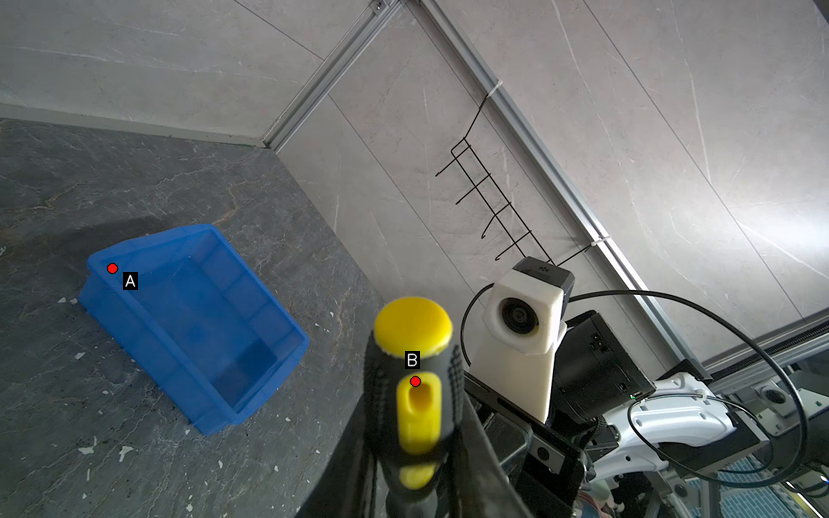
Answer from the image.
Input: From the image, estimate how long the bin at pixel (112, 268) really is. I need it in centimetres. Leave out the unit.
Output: 21.0
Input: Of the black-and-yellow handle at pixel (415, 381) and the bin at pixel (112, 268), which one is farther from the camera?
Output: bin
